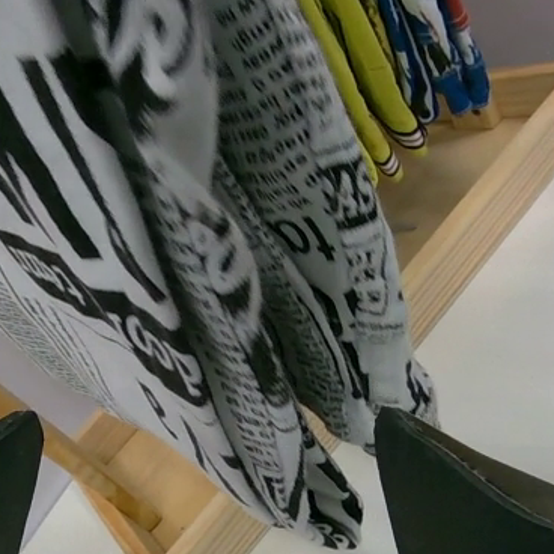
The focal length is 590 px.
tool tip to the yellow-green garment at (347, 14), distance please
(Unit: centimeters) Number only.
35.5
